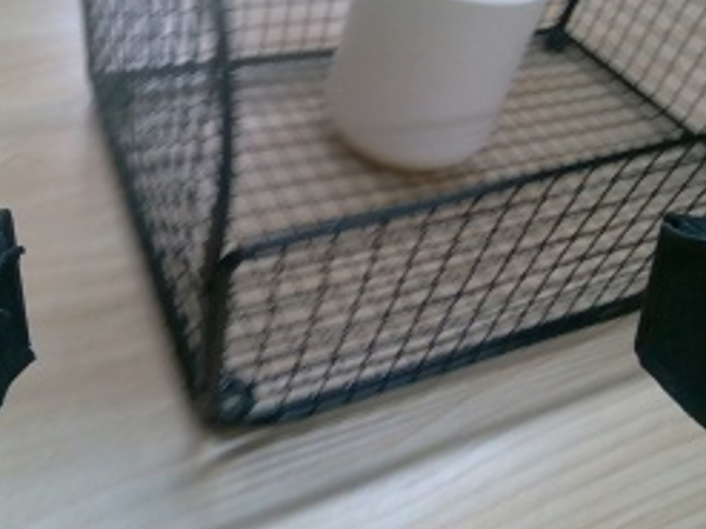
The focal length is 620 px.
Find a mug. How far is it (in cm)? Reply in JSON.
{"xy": [433, 38], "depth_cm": 24.2}
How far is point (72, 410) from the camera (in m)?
0.208
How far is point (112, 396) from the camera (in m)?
0.214
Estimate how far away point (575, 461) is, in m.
0.217
